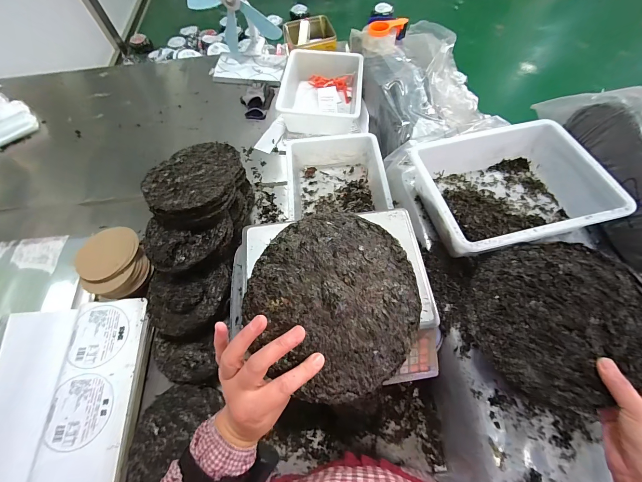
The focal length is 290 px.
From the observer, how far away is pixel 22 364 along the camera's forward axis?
69.5 cm

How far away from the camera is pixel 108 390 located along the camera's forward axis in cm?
64.0

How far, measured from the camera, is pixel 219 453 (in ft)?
0.986

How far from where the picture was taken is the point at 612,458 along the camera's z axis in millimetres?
298

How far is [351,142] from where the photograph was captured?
91.3 cm

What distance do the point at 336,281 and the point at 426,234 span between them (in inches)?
16.57

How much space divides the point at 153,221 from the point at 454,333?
716mm

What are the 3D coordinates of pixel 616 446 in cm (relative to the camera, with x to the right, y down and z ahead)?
(30.8, 21.4, 29.7)

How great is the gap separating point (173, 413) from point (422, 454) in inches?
20.69

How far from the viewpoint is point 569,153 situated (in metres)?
0.631

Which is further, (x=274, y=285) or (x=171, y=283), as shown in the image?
(x=171, y=283)

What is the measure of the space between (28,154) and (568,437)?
195.6 centimetres

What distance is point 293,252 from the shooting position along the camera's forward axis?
0.301 meters

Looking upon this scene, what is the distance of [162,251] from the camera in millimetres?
651

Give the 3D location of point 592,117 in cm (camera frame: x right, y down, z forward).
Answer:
(63.2, -28.8, 66.5)

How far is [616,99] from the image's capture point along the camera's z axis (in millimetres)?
634

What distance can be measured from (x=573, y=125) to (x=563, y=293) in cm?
57.0

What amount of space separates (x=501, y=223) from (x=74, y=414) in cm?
102.3

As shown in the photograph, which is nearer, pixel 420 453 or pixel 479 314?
pixel 479 314

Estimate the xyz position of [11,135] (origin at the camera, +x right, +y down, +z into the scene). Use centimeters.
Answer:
(-120.1, -41.1, 110.7)

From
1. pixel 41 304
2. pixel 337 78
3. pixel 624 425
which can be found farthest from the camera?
pixel 337 78

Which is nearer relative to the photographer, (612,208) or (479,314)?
(479,314)

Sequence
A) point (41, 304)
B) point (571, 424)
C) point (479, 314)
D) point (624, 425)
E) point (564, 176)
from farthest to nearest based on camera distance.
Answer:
point (41, 304), point (564, 176), point (571, 424), point (479, 314), point (624, 425)
